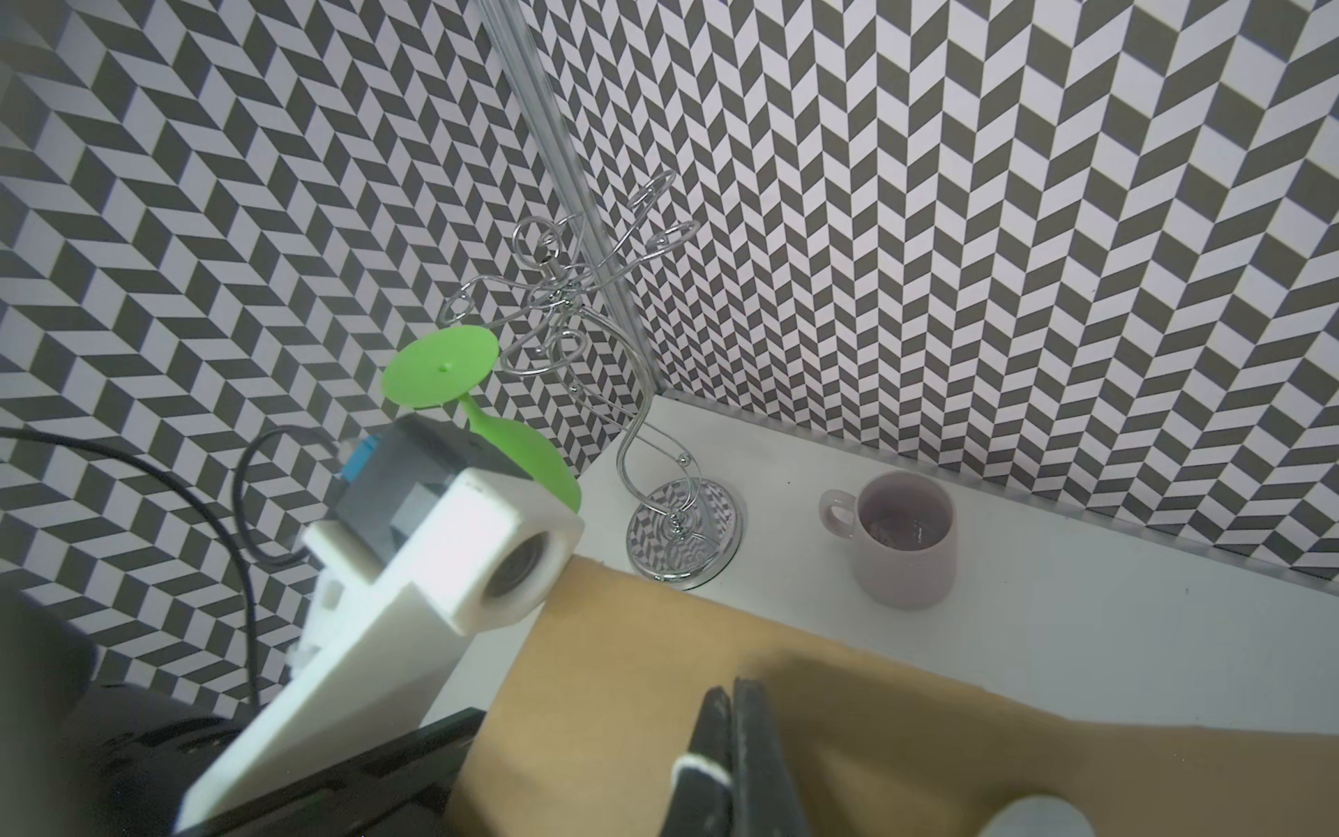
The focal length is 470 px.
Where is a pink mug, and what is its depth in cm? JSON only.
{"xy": [899, 527], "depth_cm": 47.4}
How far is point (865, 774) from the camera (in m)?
0.093
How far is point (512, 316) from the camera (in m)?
0.628
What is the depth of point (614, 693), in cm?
10.4
